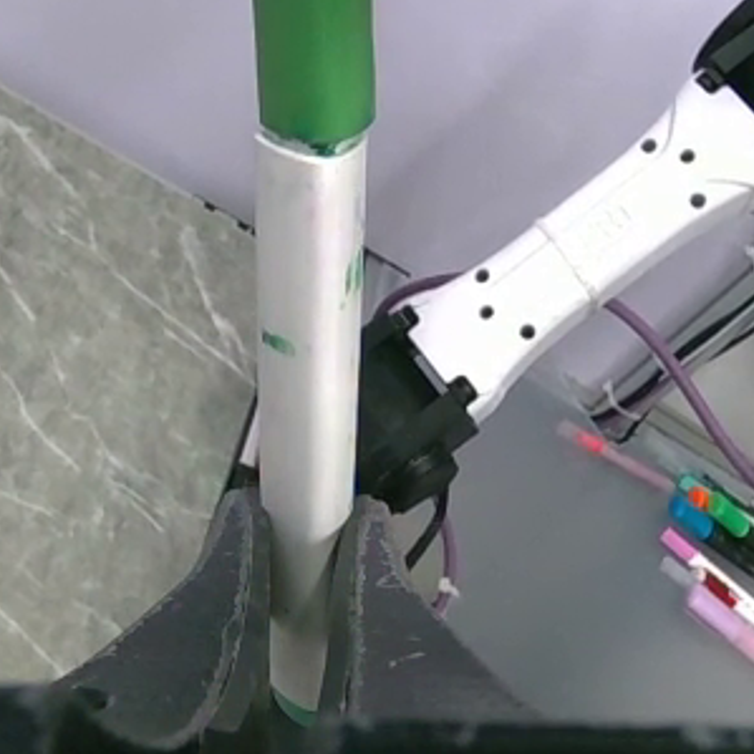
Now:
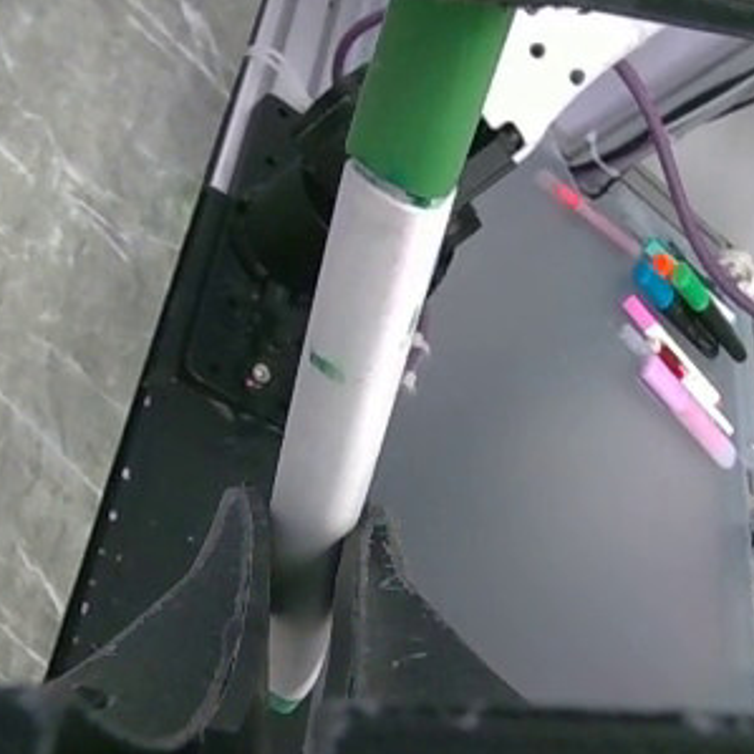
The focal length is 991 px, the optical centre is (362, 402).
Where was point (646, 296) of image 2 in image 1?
[684, 528]
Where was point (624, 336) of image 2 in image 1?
[665, 568]
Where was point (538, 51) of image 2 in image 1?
[486, 312]
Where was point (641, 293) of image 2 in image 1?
[678, 526]
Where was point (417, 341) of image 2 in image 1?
[444, 586]
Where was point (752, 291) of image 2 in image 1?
out of view
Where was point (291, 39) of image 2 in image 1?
hidden
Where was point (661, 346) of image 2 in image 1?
[707, 575]
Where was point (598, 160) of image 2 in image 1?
[617, 406]
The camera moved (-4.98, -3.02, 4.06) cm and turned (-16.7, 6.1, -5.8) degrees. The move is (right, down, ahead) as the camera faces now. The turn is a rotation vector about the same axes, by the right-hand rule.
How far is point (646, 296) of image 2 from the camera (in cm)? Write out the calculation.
In image 1: (684, 528)
Lens distortion: small
With the camera's turn undone = (684, 528) rotated by (16.7, -6.1, 5.8) degrees = (571, 264)
Disparity in x = 571 - 646 = -75 px
Pixels from centre = 571 - 362 = 209 px
Depth = (focal length × move right - pixels from centre × move ahead) / disparity = (991 × (-4.98) - 209 × 4.06) / (-75) = (-4935.18 - 848.54) / (-75) = -5783.72 / (-75) = 77.1 cm
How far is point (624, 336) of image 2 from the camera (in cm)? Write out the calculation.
In image 1: (665, 568)
Lens distortion: small
With the camera's turn undone = (665, 568) rotated by (16.7, -6.1, 5.8) degrees = (547, 300)
Disparity in x = 547 - 624 = -77 px
Pixels from centre = 547 - 362 = 185 px
Depth = (focal length × move right - pixels from centre × move ahead) / disparity = (991 × (-4.98) - 185 × 4.06) / (-77) = (-4935.18 - 751.1) / (-77) = -5686.28 / (-77) = 73.8 cm
